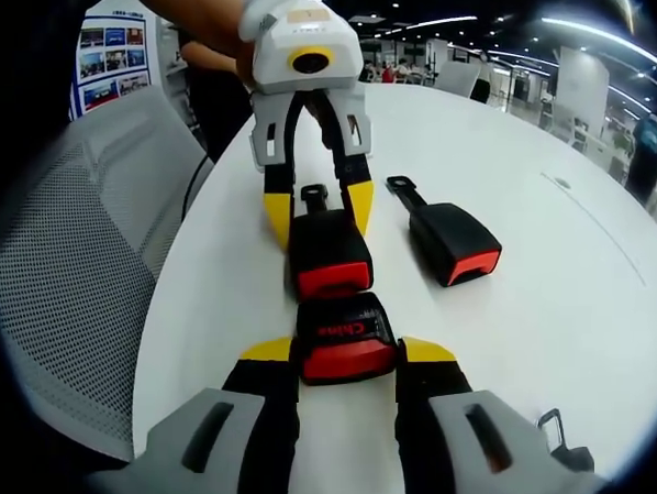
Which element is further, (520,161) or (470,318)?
(520,161)

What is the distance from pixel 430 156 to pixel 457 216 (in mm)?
212

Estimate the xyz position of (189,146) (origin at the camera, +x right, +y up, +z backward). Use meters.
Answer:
(-0.234, 0.163, -0.311)

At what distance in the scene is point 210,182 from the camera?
1.070ft

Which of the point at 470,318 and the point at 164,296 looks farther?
the point at 164,296

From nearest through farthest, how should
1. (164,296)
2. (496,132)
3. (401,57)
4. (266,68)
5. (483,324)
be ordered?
(266,68)
(483,324)
(164,296)
(496,132)
(401,57)

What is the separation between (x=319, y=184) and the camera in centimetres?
27.7

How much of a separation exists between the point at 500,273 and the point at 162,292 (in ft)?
0.993

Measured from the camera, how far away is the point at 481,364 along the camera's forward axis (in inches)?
4.33

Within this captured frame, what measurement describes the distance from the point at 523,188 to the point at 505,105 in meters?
5.870

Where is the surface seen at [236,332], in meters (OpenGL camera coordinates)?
(-0.064, -0.060, -0.145)

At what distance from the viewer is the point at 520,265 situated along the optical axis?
16.1 cm

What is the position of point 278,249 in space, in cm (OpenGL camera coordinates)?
(-4.4, -0.2, -20.3)

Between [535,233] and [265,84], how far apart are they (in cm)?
30.1

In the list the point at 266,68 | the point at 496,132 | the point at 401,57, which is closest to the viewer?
the point at 266,68

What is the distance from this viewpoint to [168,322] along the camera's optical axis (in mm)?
149

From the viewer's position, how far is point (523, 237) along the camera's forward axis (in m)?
0.187

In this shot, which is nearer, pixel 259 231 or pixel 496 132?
pixel 259 231

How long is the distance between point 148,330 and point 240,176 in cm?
25.7

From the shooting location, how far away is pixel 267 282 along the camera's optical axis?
0.580 ft

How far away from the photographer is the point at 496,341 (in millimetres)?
119

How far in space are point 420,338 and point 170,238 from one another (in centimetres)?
29.9

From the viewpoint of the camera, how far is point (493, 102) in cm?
356.5
